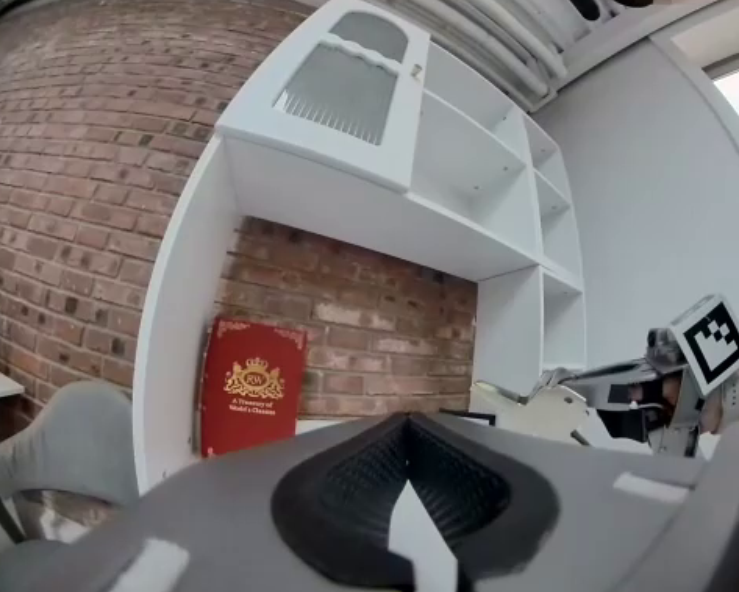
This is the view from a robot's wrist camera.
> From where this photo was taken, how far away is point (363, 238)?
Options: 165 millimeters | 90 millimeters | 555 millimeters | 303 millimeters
555 millimeters
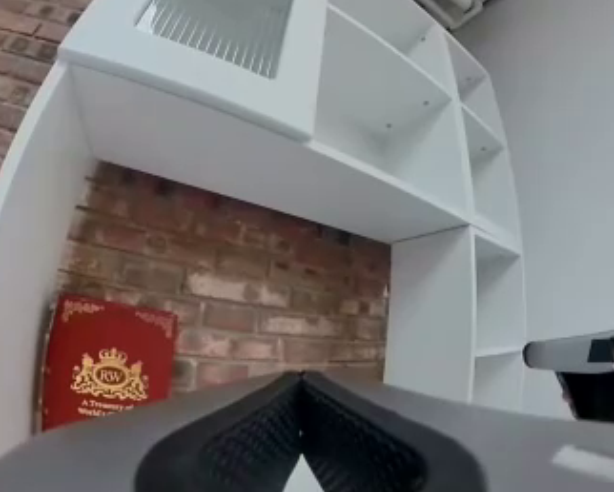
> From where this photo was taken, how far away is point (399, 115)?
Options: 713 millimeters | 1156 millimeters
713 millimeters
